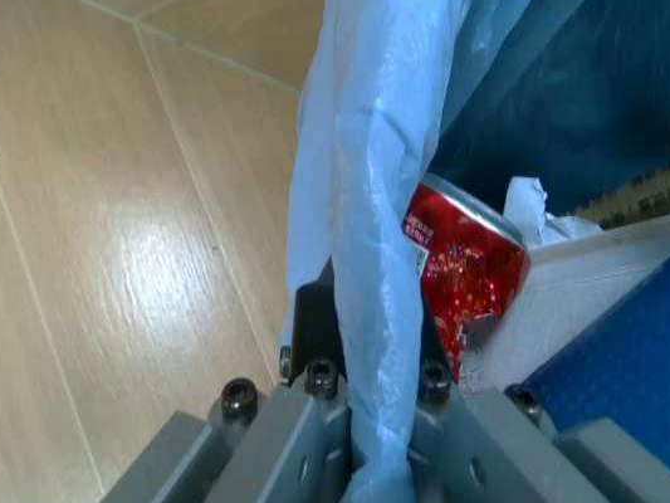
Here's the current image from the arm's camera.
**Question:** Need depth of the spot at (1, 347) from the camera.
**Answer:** About 11.6 in from the camera.

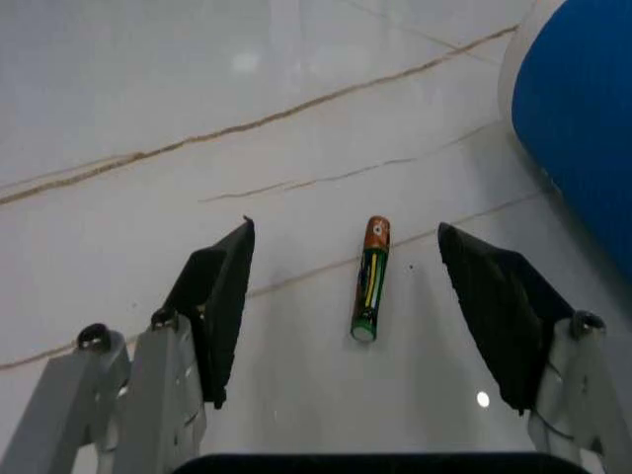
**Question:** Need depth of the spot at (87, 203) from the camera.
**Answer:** About 6.8 in from the camera.

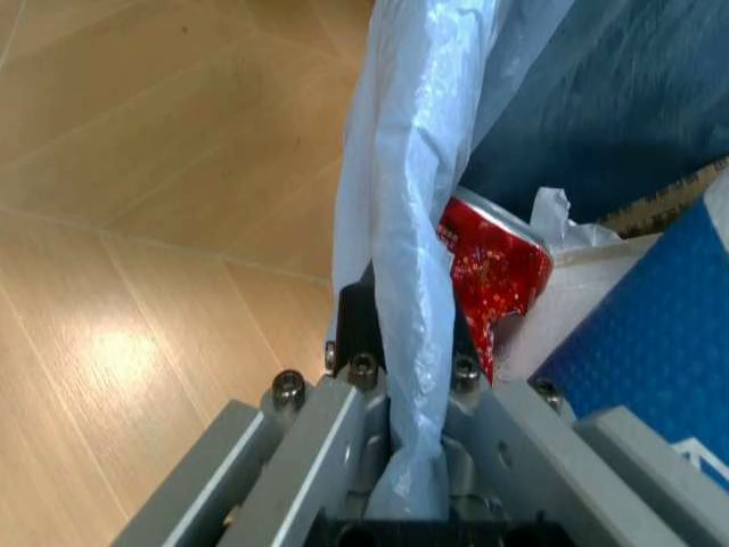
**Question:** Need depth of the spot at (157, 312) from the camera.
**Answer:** About 24.4 in from the camera.

